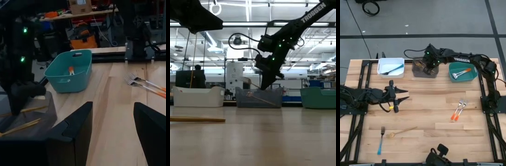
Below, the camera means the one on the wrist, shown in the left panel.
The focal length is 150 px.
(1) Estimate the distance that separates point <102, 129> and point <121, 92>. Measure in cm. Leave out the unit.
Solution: 15
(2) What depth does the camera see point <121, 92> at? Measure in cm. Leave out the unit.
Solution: 47
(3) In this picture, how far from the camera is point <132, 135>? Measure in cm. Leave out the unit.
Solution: 33
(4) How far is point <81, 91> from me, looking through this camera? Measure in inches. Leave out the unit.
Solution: 21
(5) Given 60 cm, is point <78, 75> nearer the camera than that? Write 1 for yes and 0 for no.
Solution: 1
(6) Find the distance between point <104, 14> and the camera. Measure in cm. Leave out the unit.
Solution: 300
